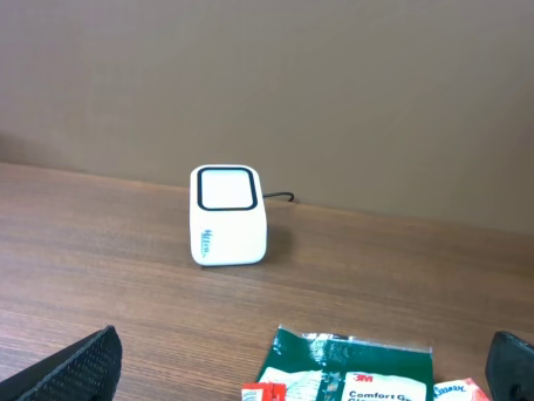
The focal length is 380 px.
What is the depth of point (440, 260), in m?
0.513
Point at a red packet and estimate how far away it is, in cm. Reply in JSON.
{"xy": [262, 393], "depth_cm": 27.7}
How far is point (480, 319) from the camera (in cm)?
40.7
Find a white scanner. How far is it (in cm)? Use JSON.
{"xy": [228, 215], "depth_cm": 44.5}
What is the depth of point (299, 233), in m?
0.547
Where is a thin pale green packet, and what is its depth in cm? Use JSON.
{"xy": [356, 380], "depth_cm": 28.8}
